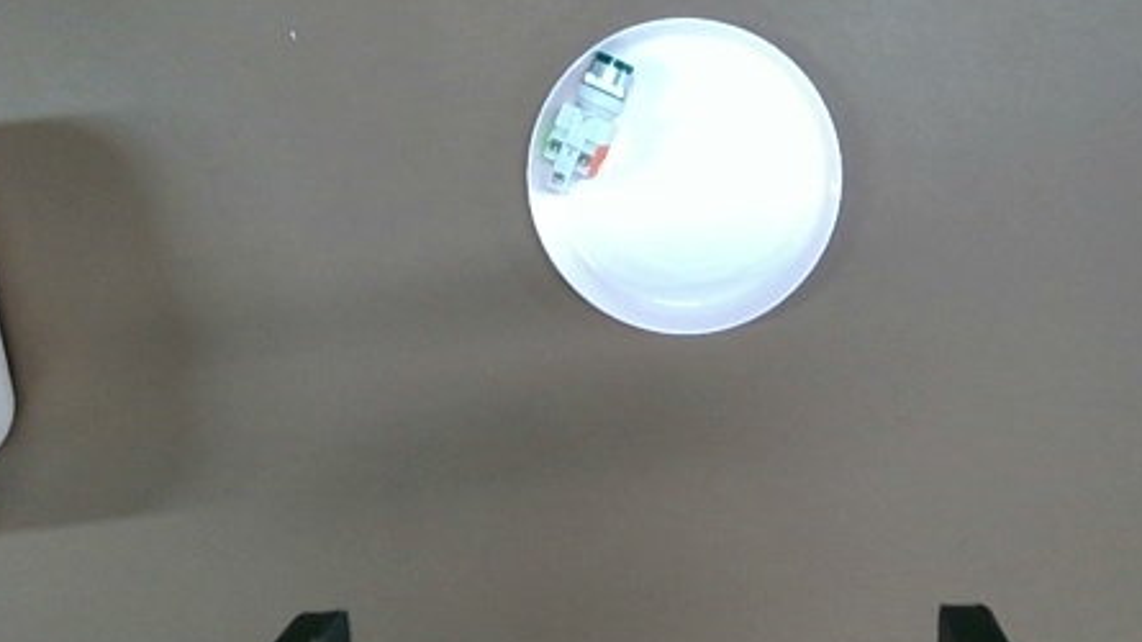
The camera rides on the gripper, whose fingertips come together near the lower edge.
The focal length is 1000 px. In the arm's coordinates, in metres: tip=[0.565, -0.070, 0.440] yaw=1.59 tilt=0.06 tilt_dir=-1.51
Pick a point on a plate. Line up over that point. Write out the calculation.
Plate: at (701, 222)
Where the gripper would land: (731, 278)
Error right in the picture: about -0.017 m
Error up in the picture: about 0.034 m
Picture right, in the arm's axes = (cos(yaw), sin(yaw)) = (cos(1.59), sin(1.59)) = (-0.019, 1.000)
Picture up, in the arm's axes = (-sin(yaw), cos(yaw)) = (-1.000, -0.019)
Move = error right * picture right + error up * picture up = -0.017 * (-0.019, 1.000) + 0.034 * (-1.000, -0.019) = (-0.034, -0.018) m
Target = tip + move = (0.565, -0.070) + (-0.034, -0.018) = (0.531, -0.088) m
Distance to move = sqrt((-0.034)^2 + (-0.018)^2) = 0.038 m
Already lined up (within 0.02 m)? 0.038 >= 0.02, so no
